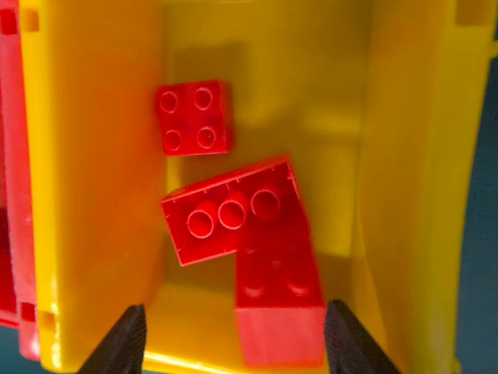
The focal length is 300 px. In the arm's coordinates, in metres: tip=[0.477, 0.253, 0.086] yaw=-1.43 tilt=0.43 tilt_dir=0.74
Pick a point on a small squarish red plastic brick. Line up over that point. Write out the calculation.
Small squarish red plastic brick: at (193, 106)
Going straight down, the gripper lands at: (246, 309)
Error right in the image ≈ -0.030 m
Error up in the image ≈ 0.069 m
Image right, in the arm's axes = (cos(yaw), sin(yaw)) = (cos(-1.43), sin(-1.43)) = (0.140, -0.990)
Image up, in the arm's axes = (-sin(yaw), cos(yaw)) = (0.990, 0.140)
Move = error right · image right + error up · image up = -0.030 · (0.140, -0.990) + 0.069 · (0.990, 0.140) = (0.064, 0.039) m
Goal = tip + move = (0.477, 0.253) + (0.064, 0.039) = (0.541, 0.292) m
Distance to move = √(0.064² + 0.039²) = 0.075 m
Lined up before moving (within 0.02 m)? 0.075 ≥ 0.02, so no
